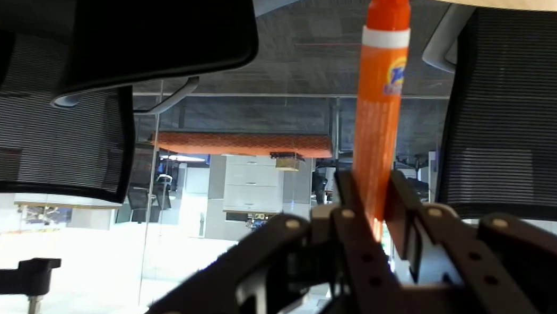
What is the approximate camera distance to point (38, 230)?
4.30 m

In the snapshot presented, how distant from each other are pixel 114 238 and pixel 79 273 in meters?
0.54

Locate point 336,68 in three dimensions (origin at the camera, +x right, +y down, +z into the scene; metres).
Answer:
(0.382, -0.584, 2.555)

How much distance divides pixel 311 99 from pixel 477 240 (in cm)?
321.4

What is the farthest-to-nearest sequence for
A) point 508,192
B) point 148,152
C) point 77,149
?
point 148,152, point 77,149, point 508,192

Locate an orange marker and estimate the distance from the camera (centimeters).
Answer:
(382, 104), 13.7 centimeters

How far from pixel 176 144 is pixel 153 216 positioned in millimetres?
2134

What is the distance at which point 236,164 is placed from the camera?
530.7cm

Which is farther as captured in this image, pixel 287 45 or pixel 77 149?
pixel 287 45

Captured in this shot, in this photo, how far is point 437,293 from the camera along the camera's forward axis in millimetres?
92

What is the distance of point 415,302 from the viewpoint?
8.9 cm

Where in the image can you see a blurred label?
(396, 75)

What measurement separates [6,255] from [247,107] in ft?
9.49

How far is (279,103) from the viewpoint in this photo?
11.143ft

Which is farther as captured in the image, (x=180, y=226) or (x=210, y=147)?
(x=180, y=226)

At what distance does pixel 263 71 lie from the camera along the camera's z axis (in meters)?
2.69

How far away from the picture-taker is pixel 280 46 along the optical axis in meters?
2.24

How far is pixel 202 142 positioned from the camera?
3471mm

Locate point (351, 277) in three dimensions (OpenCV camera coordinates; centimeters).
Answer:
(1.7, 2.8, 9.0)
